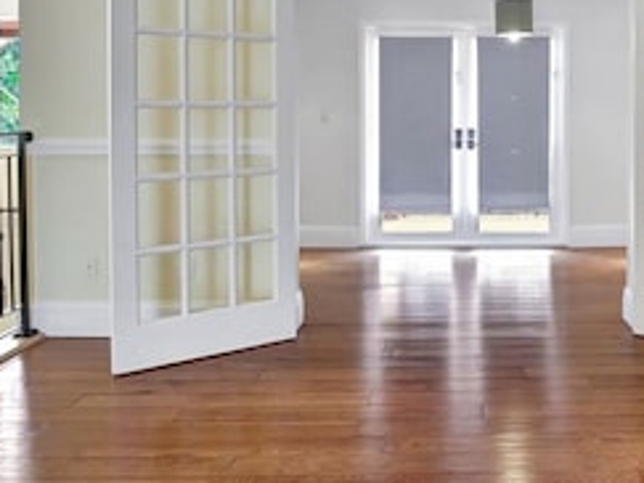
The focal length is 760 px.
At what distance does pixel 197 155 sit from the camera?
3.96 meters

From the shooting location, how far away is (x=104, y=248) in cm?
435

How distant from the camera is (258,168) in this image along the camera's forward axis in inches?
158

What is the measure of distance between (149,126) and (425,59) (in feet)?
11.1

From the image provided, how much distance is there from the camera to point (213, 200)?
13.2 ft

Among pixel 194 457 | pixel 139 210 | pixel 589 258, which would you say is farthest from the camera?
pixel 589 258

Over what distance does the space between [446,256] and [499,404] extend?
3.22m

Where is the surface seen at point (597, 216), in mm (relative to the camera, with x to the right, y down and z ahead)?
(2447, -216, 6488)

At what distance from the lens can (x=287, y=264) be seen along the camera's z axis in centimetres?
411

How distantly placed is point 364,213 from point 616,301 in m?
2.68

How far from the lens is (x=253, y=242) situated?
4.06m

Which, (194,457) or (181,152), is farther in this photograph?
(181,152)

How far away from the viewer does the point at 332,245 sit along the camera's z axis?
687 cm

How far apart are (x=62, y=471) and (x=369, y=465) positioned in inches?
39.4

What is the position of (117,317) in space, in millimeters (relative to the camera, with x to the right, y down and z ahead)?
(-867, 304, 3724)

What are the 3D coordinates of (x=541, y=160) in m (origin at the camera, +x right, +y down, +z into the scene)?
(2.01, -0.73, 6.68)

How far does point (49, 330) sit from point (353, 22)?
3.57 m

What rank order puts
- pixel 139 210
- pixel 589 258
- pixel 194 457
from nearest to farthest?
pixel 194 457
pixel 139 210
pixel 589 258

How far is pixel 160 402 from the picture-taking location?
341 cm

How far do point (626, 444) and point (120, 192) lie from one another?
7.82ft

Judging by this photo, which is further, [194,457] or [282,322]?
[282,322]

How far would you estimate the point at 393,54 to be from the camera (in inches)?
263

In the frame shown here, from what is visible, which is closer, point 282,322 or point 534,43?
point 282,322
